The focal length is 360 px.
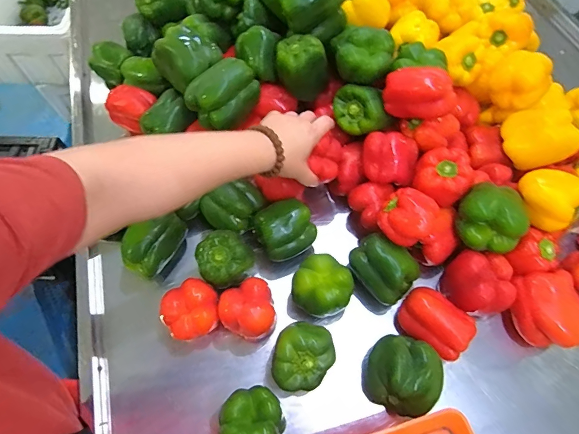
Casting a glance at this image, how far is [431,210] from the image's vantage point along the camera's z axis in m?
0.48

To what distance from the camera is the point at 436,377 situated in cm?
45.0

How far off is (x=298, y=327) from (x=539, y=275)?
0.33m

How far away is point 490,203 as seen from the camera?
0.48m

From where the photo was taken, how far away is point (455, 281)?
50.1 cm

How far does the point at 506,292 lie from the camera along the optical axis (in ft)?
1.59

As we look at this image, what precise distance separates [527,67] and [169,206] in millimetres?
557

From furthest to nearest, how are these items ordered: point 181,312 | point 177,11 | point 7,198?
point 177,11 > point 181,312 > point 7,198

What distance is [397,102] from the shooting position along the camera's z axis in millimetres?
515

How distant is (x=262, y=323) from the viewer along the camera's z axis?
0.46 m

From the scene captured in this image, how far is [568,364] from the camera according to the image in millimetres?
509

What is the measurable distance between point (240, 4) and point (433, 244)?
21.09 inches

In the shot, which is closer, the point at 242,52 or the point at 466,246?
the point at 466,246

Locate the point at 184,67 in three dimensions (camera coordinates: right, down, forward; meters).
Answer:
(-0.175, -0.250, 0.608)

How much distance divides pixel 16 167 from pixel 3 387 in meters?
0.16

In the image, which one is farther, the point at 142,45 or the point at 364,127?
the point at 142,45

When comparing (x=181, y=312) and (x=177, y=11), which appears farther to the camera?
(x=177, y=11)

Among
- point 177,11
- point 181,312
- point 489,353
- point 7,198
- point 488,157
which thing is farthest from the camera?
point 177,11

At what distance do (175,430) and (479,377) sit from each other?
16.65 inches

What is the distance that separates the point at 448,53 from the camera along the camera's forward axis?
60.1 centimetres

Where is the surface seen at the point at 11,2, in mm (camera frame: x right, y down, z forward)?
(-1176, -908, 1538)

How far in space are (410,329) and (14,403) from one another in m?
0.44

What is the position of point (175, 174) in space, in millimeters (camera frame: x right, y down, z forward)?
(-120, -45, 384)
